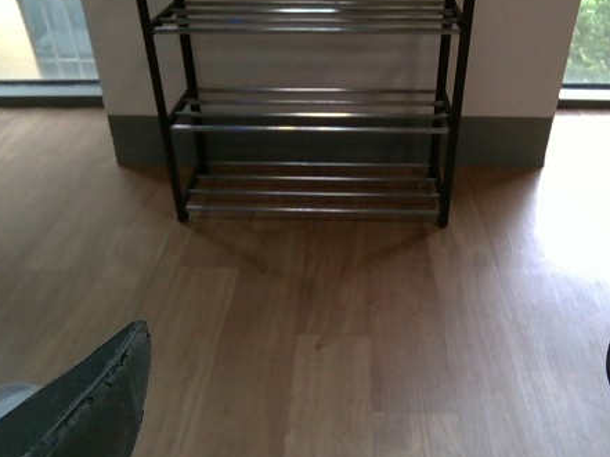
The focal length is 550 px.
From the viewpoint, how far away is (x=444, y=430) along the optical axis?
2.149ft

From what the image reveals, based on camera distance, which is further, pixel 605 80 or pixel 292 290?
pixel 605 80

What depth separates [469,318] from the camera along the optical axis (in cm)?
80.3

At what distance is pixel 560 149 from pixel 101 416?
135.7 cm

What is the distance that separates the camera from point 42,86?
5.181 feet

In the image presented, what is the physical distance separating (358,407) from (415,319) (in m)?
0.179

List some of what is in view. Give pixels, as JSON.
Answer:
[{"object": "shoe rack", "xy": [314, 61]}]

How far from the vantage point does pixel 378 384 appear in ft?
2.346

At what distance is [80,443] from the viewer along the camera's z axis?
0.077 meters

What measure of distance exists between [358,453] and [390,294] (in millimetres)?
278

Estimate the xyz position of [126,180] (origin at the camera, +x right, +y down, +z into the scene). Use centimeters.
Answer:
(-38.2, -10.4, 120.1)

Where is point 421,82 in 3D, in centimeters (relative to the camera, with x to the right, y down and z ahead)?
(24.6, -31.0, 114.5)

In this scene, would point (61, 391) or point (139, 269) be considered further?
point (139, 269)

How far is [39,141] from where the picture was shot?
4.554ft

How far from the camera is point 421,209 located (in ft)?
3.494

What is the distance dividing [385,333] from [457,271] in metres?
0.191

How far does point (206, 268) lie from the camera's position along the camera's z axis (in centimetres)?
93.0
